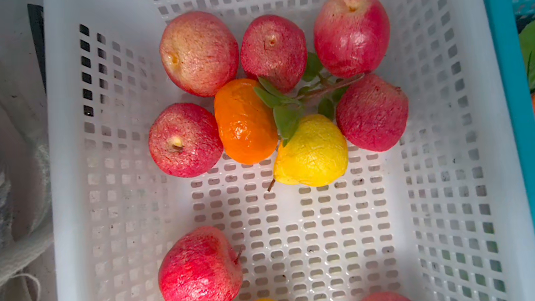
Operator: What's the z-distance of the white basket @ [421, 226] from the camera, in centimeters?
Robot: 25.4cm.
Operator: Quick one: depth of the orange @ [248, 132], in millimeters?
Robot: 228mm.
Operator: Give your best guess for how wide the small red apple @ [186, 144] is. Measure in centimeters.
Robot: 5.3cm.
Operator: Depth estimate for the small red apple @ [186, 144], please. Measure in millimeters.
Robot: 237mm.
